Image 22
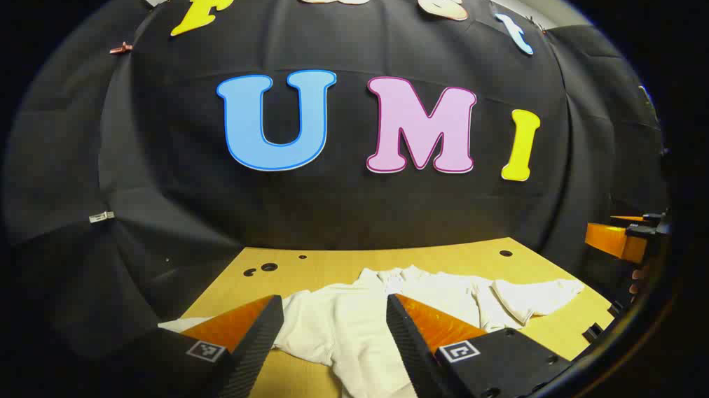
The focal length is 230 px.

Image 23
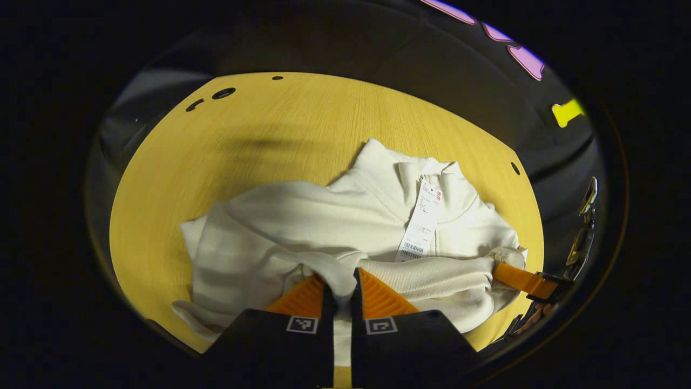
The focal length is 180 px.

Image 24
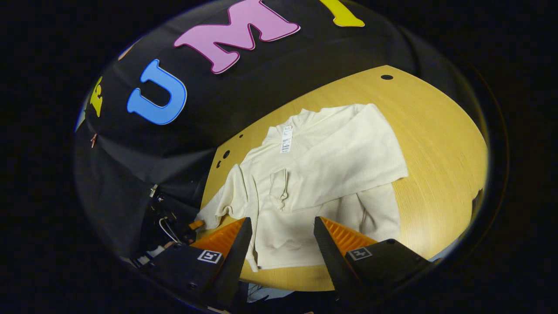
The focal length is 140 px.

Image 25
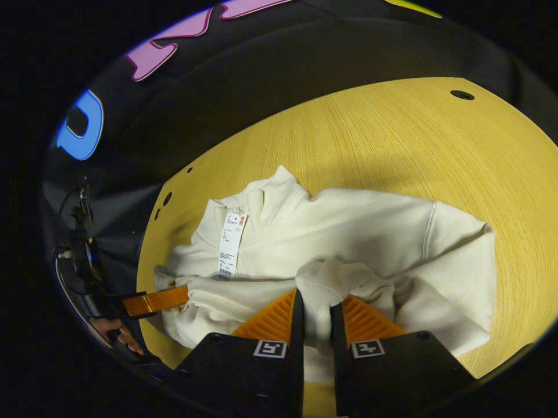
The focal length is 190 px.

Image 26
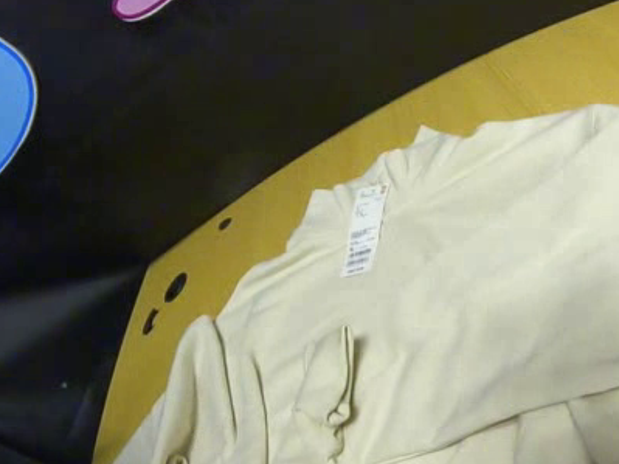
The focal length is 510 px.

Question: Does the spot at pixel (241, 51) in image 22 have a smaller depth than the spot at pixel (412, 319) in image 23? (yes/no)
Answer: no

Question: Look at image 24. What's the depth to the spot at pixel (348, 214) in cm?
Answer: about 20.8cm

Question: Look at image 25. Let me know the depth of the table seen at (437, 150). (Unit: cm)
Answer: about 15.9cm

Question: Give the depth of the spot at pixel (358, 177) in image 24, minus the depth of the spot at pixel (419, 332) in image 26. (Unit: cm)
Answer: -11.0cm

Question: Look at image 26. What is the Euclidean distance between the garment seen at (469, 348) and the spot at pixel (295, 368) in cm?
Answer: about 18.2cm

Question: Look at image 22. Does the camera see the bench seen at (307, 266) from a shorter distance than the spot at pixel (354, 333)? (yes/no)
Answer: no

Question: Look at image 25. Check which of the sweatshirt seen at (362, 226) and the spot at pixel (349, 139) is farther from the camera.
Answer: the spot at pixel (349, 139)

